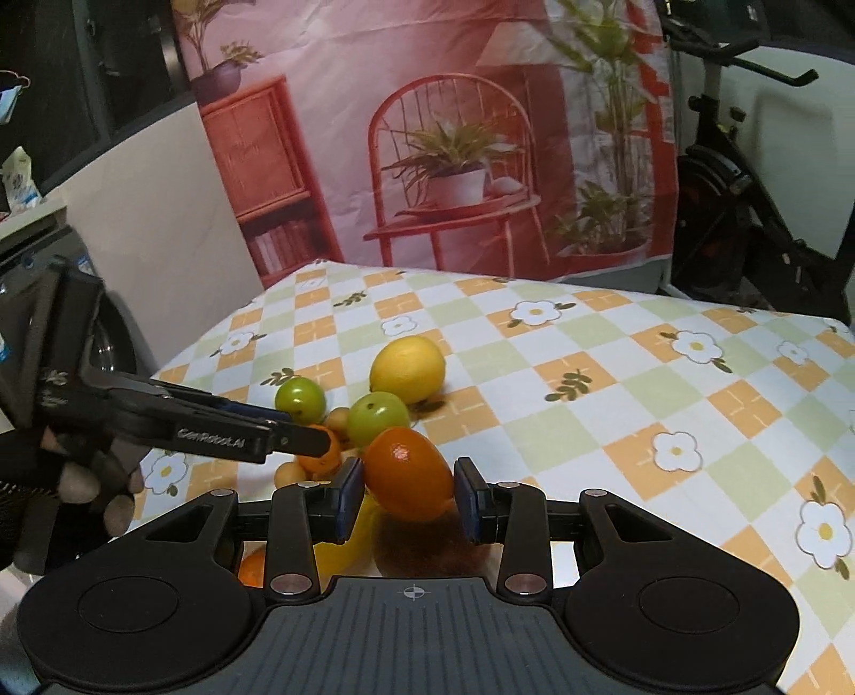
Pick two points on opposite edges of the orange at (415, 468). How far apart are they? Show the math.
True size ~ 3.0 cm
Opposite edges: (380, 504), (436, 448)
Apparent size = sqrt((436 - 380)**2 + (504 - 448)**2) = 79 px
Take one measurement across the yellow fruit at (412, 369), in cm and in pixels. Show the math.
True size ~ 5.8 cm
Opposite edges: (377, 356), (443, 381)
Apparent size = sqrt((443 - 377)**2 + (381 - 356)**2) = 71 px
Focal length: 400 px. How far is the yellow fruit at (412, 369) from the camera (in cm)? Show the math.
Depth = focal length * true size / apparent size = 400 * 5.8 / 71 = 32.7 cm
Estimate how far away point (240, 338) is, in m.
0.527
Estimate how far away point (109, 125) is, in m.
0.873
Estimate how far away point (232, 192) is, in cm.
77.5
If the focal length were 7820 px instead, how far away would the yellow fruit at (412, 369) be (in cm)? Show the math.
Depth = focal length * true size / apparent size = 7820 * 5.8 / 71 = 638.8 cm
